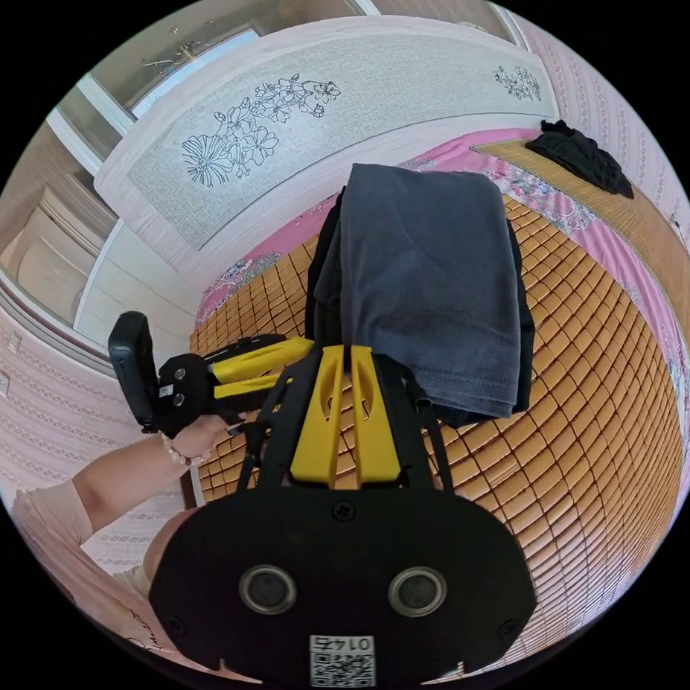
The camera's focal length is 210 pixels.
<question>what is distance of the point at (379, 423) to the camera
Answer in a sentence.</question>
<answer>The range from the camera to the point at (379, 423) is 7.3 centimetres.</answer>
<question>How far is the point at (470, 494) from where the picture was taken? Answer in a sentence.</question>
<answer>The distance from the camera to the point at (470, 494) is 15.3 centimetres.</answer>
<question>How far back from the lens is the point at (523, 415)? Answer in a sentence.</question>
<answer>The point at (523, 415) sits 16.3 centimetres from the camera.</answer>
<question>How far off is the point at (473, 403) from whoever took this picture? Answer in a sentence.</question>
<answer>The z-distance from the camera to the point at (473, 403) is 16.5 centimetres.</answer>
<question>Estimate how far from the lens the point at (161, 312) is. Answer in a sentence.</question>
<answer>The depth at the point at (161, 312) is 66.4 centimetres.</answer>
<question>Please give distance of the point at (161, 312) from the point at (235, 181). Answer in a sentence.</question>
<answer>Going straight from the point at (161, 312) to the point at (235, 181) covers 63.6 centimetres.</answer>
<question>Depth to the point at (325, 192), please. Answer in a sentence.</question>
<answer>Measured from the camera, the point at (325, 192) is 45.4 centimetres away.</answer>
